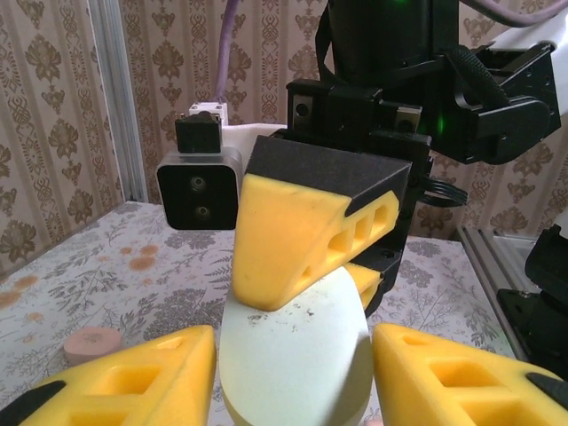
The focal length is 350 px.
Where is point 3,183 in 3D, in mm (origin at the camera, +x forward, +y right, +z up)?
(530, -440, 47)

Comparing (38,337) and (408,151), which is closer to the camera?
(408,151)

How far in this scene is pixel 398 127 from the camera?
0.463ft

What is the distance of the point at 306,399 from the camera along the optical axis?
78mm

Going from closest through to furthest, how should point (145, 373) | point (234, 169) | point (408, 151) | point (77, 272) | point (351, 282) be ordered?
1. point (145, 373)
2. point (351, 282)
3. point (408, 151)
4. point (234, 169)
5. point (77, 272)

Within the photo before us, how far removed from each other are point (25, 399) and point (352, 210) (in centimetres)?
8.4

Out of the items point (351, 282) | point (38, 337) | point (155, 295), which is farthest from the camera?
point (155, 295)

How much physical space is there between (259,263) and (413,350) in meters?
0.045

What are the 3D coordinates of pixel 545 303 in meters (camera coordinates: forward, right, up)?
(0.396, 0.299, -0.104)

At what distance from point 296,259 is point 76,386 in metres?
0.056

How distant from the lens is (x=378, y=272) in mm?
144

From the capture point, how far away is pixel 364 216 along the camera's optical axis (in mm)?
109

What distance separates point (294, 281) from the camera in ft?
0.311

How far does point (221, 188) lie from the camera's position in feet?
0.588

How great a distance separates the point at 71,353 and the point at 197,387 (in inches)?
14.57

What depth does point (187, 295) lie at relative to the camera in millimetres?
489

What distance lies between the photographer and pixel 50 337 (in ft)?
1.345

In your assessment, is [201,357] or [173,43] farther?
[173,43]

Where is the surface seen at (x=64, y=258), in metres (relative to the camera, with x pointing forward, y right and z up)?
(0.559, -0.364, -0.074)

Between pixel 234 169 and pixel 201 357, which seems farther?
pixel 234 169

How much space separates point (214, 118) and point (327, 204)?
0.353 ft

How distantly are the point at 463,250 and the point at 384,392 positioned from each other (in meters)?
0.618

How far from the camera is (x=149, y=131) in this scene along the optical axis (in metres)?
0.769
